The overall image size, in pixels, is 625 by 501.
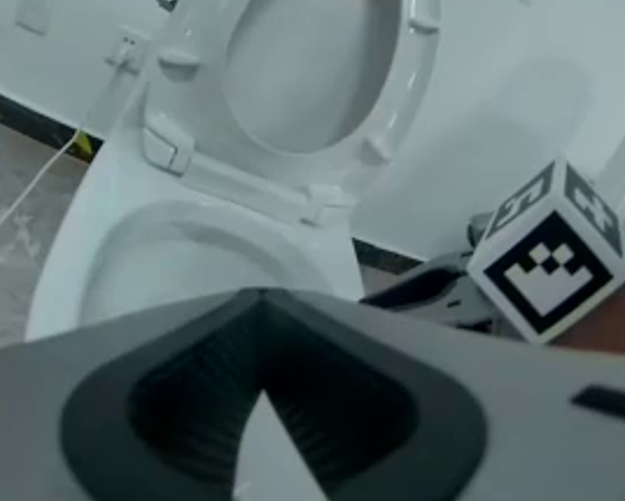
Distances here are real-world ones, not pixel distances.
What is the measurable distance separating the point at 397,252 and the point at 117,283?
963mm

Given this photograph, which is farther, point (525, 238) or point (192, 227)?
point (192, 227)

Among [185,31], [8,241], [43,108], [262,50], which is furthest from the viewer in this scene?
[43,108]

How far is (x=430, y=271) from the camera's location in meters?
0.293

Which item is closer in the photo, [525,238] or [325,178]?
[525,238]

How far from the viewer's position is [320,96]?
1.545 feet

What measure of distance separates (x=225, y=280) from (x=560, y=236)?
1.520 feet

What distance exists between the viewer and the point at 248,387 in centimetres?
11.8

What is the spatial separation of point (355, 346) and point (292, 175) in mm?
406

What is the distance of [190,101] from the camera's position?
382 mm

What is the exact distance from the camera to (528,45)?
30.21 inches

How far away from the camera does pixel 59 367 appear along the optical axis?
6.7 cm

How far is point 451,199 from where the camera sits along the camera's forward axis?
1102 millimetres

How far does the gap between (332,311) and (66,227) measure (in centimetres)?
29.9

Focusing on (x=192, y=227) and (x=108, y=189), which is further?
(x=192, y=227)

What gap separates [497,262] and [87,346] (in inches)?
7.37

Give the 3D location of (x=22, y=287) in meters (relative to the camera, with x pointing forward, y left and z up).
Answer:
(0.576, 0.544, -0.114)

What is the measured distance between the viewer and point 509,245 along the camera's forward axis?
183mm

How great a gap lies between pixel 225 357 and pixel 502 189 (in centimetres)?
122.7

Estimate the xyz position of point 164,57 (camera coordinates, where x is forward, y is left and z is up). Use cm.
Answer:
(33.1, 16.8, 21.1)

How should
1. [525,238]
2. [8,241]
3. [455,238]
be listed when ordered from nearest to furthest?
[525,238], [8,241], [455,238]

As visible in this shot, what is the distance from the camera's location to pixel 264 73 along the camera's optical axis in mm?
427

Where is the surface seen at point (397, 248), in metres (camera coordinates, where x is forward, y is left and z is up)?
(1.221, -0.285, 0.001)
